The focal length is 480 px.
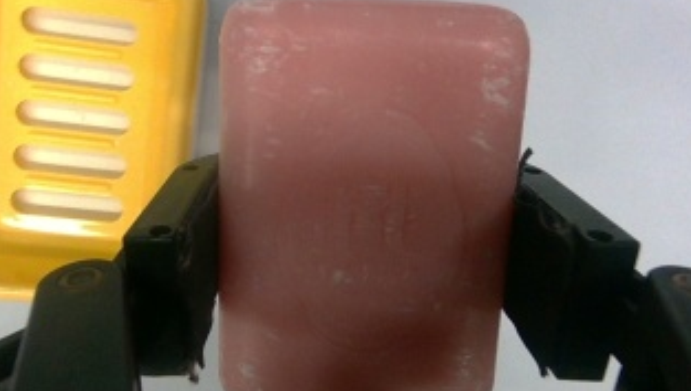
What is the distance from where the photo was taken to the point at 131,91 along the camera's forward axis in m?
0.179

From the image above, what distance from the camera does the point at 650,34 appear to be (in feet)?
0.746

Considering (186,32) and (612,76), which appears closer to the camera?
(186,32)

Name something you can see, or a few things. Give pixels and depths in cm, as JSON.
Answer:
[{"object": "yellow slotted plastic soap dish", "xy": [47, 127], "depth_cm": 17.5}]

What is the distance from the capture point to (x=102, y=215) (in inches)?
7.25

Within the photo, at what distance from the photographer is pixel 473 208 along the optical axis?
7.5 centimetres

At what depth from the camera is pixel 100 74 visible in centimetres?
17.6

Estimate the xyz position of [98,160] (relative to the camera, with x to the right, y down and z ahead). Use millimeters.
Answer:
(-98, -14, 182)

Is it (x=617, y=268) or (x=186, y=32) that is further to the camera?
(x=186, y=32)

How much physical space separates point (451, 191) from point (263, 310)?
34mm

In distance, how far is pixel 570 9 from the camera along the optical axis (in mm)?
218

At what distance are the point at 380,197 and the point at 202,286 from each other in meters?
0.030

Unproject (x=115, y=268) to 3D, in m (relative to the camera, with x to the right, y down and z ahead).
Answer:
(-0.031, 0.010, 0.063)

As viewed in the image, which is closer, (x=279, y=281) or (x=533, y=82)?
(x=279, y=281)

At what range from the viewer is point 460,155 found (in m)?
0.073

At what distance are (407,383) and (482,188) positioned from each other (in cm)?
3.3

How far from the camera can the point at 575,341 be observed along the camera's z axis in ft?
0.235
